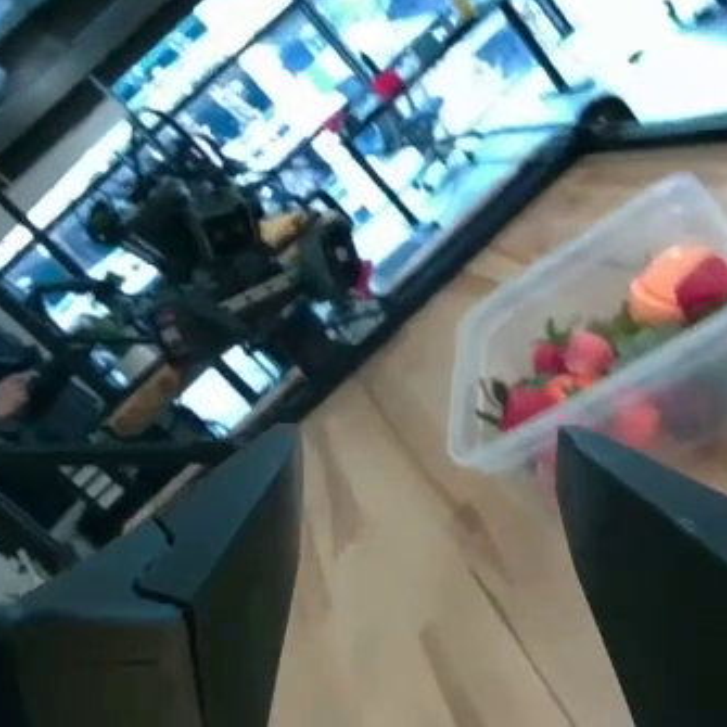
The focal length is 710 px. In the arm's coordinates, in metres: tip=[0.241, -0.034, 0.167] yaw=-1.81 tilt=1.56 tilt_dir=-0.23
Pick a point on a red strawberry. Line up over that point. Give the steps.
Red strawberry: pixel (710, 285)
Going straight down, the gripper lands: below the image
Error right in the image ≈ 0.086 m
Error up in the image ≈ 0.251 m
Image right, in the arm's axes = (cos(yaw), sin(yaw)) = (cos(-1.81), sin(-1.81)) = (-0.237, -0.972)
Image up, in the arm's axes = (-sin(yaw), cos(yaw)) = (0.972, -0.237)
Move = error right * image right + error up * image up = 0.086 * (-0.237, -0.972) + 0.251 * (0.972, -0.237) = (0.224, -0.143) m
Goal = tip + move = (0.241, -0.034) + (0.224, -0.143) = (0.465, -0.177) m
Distance to move = sqrt(0.224^2 + (-0.143)^2) = 0.266 m
Lined up to begin with (within 0.02 m)? 0.266 >= 0.02, so no
